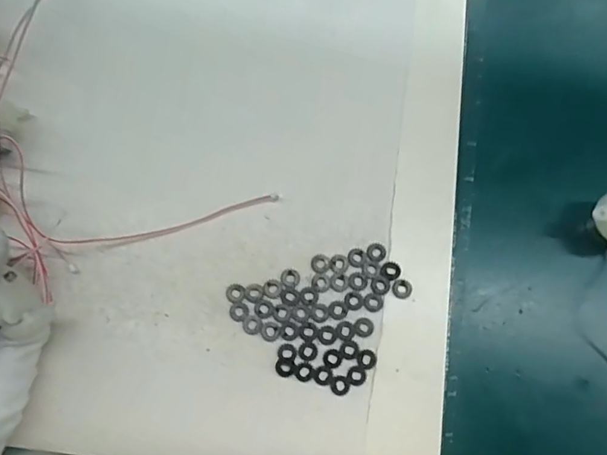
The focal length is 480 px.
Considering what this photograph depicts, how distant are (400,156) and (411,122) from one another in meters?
0.024

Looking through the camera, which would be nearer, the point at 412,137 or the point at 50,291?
the point at 50,291

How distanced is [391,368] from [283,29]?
218 mm

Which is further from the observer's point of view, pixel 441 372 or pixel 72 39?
pixel 72 39

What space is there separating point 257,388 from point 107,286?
9.8 centimetres

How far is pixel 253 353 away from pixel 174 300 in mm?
52

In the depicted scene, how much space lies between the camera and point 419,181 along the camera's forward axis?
284 millimetres

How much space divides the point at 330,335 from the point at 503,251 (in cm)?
11.0

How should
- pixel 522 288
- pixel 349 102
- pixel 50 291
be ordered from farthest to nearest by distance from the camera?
pixel 349 102 → pixel 522 288 → pixel 50 291

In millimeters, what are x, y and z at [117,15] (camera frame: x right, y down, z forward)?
(-113, -127, 296)

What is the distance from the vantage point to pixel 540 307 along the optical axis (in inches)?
10.64

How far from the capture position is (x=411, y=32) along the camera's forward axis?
31.3 cm

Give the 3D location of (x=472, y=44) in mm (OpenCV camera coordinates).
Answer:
(103, -111, 314)

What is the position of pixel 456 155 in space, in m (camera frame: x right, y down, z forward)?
(0.089, -0.041, 0.291)

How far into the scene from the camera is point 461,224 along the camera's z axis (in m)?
0.278

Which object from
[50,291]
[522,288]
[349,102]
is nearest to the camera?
[50,291]

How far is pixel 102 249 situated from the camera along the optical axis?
0.256 m

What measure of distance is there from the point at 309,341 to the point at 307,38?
7.45 inches

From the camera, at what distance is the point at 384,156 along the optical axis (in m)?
0.289

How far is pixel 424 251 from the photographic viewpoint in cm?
27.2

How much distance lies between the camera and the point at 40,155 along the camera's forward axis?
0.920ft

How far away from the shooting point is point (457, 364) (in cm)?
25.6

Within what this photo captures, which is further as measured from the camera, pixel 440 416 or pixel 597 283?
pixel 597 283
